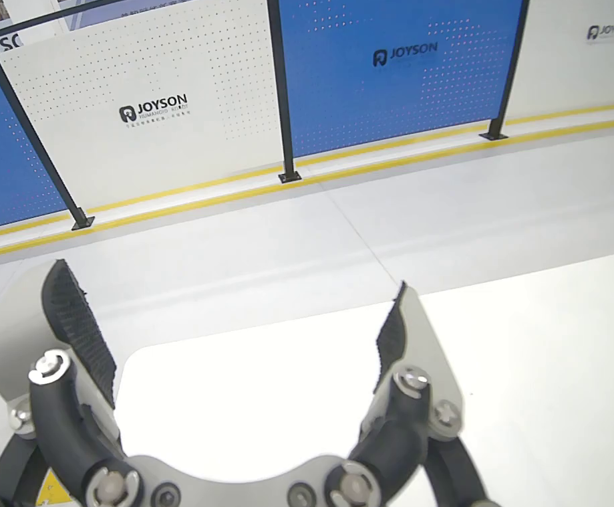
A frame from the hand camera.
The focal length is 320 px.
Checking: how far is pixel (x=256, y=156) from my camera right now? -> approx. 2.08 m
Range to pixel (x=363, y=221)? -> approx. 1.73 m
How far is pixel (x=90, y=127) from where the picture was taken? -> approx. 1.68 m
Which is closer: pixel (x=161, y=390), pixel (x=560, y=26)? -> pixel (x=161, y=390)
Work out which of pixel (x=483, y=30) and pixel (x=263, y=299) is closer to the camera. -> pixel (x=263, y=299)
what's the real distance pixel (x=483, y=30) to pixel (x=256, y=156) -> approx. 1.50 m
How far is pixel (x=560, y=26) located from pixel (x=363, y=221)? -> approx. 1.83 m
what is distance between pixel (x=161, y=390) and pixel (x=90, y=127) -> approx. 1.92 m
